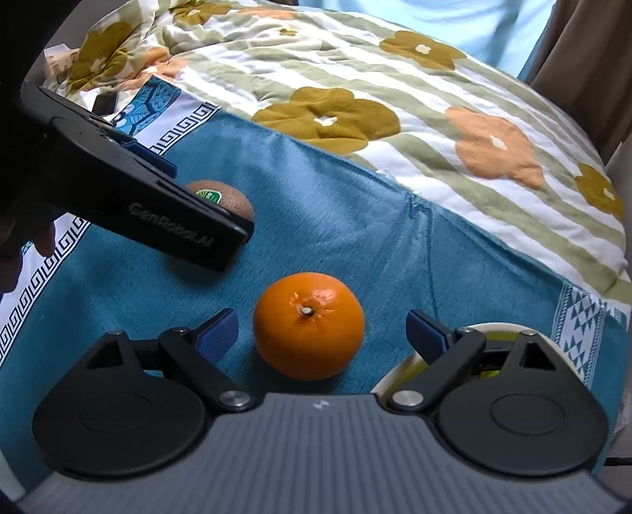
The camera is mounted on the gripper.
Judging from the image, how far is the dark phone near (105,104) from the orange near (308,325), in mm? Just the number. 905
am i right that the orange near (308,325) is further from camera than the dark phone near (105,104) no
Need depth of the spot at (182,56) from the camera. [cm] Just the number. 74.6
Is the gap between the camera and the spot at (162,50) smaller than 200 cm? yes
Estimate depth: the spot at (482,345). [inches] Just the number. 3.1
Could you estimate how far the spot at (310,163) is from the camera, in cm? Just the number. 25.6
